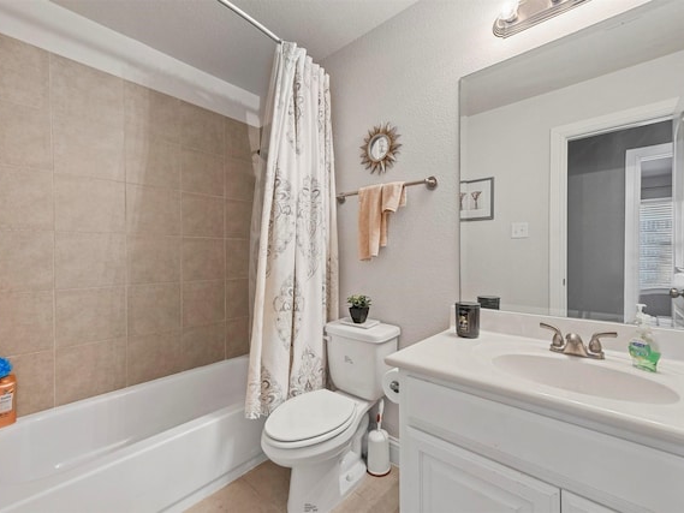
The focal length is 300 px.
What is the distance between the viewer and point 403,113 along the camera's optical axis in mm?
1550

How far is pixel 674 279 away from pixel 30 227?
8.54ft

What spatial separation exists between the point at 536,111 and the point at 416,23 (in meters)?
0.77

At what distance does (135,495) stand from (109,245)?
122 cm

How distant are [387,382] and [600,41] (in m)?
1.48

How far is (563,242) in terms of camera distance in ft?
3.66

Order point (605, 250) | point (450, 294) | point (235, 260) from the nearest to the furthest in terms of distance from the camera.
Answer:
point (605, 250) < point (450, 294) < point (235, 260)

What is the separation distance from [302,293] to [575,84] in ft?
4.71

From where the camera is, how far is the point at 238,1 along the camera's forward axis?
1.50 meters

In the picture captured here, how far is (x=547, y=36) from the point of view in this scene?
45.4 inches

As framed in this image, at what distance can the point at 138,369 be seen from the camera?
1.80 meters

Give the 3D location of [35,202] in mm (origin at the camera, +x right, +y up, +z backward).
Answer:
(-1474, 260, -1474)

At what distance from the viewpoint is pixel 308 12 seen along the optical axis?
5.08 feet

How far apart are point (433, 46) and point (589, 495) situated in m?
1.73

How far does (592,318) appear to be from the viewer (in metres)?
1.06

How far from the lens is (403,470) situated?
953mm

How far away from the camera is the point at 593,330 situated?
3.41ft

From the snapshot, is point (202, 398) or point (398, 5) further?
point (202, 398)

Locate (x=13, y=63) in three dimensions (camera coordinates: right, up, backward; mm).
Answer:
(-1520, 898, -1421)

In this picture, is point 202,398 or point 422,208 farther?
point 202,398

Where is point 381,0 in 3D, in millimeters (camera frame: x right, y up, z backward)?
(199, 1269, -1482)

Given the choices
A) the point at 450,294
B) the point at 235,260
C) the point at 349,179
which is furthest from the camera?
the point at 235,260
